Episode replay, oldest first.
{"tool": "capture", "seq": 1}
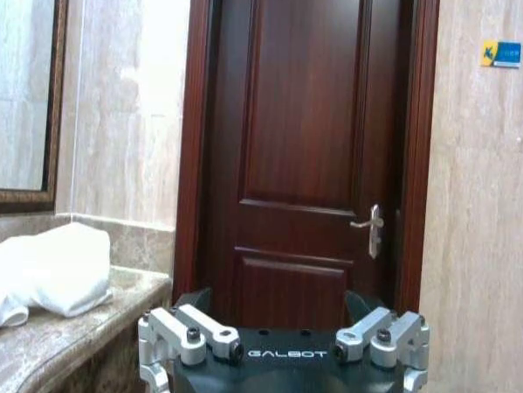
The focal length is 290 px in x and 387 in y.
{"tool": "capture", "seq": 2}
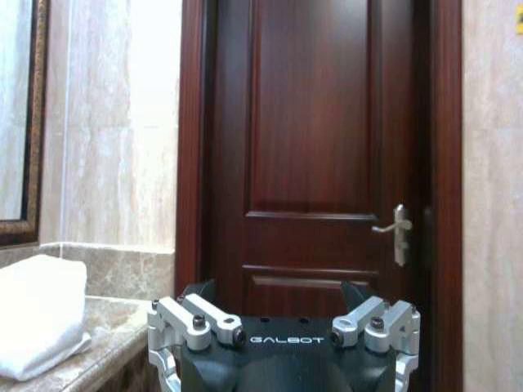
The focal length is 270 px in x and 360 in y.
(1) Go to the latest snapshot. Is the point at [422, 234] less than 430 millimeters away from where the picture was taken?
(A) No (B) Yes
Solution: A
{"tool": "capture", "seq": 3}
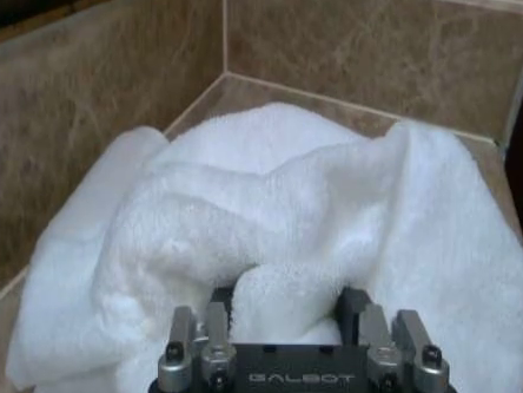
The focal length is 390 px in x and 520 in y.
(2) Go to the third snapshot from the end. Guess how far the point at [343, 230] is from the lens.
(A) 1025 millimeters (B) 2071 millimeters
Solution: A
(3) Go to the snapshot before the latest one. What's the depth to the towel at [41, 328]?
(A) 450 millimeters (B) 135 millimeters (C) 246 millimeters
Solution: A
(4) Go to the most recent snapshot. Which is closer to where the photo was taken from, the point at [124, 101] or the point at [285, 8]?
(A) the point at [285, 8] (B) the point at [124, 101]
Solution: B
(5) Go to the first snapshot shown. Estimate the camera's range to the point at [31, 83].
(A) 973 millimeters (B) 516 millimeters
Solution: A
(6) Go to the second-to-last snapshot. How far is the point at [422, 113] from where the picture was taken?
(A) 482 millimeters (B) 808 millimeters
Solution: B
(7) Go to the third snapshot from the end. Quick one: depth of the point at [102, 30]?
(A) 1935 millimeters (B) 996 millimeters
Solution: B
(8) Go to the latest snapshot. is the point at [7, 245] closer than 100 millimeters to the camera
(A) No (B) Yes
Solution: A
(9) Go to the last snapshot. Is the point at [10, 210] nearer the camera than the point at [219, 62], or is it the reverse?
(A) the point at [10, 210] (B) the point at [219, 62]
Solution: A
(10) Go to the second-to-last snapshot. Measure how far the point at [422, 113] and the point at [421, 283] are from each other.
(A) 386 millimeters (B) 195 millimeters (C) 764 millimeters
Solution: A
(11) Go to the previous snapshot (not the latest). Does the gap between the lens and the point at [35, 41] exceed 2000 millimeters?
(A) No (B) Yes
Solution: A
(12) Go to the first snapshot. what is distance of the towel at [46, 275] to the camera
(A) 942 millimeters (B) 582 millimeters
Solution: B
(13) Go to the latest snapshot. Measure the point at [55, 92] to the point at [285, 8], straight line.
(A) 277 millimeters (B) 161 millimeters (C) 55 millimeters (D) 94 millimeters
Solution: A
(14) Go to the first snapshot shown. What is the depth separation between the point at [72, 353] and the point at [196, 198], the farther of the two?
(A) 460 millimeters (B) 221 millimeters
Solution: A
